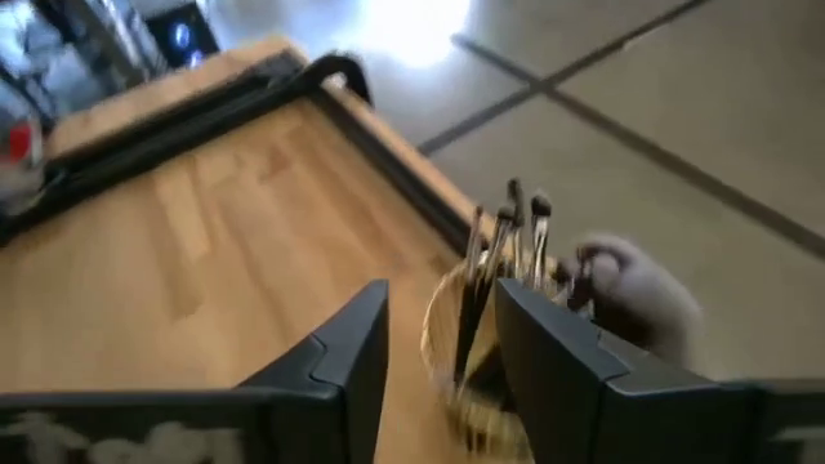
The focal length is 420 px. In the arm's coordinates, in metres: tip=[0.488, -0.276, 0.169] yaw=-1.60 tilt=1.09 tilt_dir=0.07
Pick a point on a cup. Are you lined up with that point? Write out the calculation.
Cup: at (480, 367)
Spot straight below the gripper: (473, 416)
Offset right in the image ≈ 0.006 m
Offset up in the image ≈ 0.015 m
Image right, in the arm's axes = (cos(yaw), sin(yaw)) = (cos(-1.60), sin(-1.60)) = (-0.029, -1.000)
Image up, in the arm's axes = (-sin(yaw), cos(yaw)) = (1.000, -0.029)
Move = offset right · image right + offset up · image up = 0.006 · (-0.029, -1.000) + 0.015 · (1.000, -0.029) = (0.015, -0.006) m
Goal = tip + move = (0.488, -0.276) + (0.015, -0.006) = (0.503, -0.282) m
Distance to move = √(0.015² + (-0.006)²) = 0.016 m
Lined up (within 0.02 m)? 0.016 < 0.02, so yes
